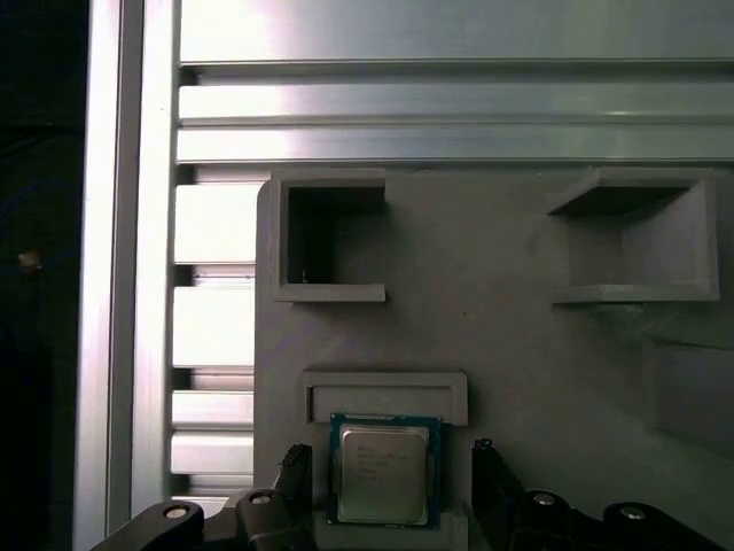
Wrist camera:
Seen from the camera, the grey fixture plate at pixel 516,346 lies at a depth of 165 mm.
The straight-line distance between the grey fixture plate at pixel 516,346 and the cpu at pixel 381,471 is 65 mm.
In this image, the depth of the cpu at pixel 381,471 is roughly 150 mm.
Of point 156,286 and point 708,218, the lower depth value goes to point 708,218.
The distance between the lens and point 336,57 is 179 mm.
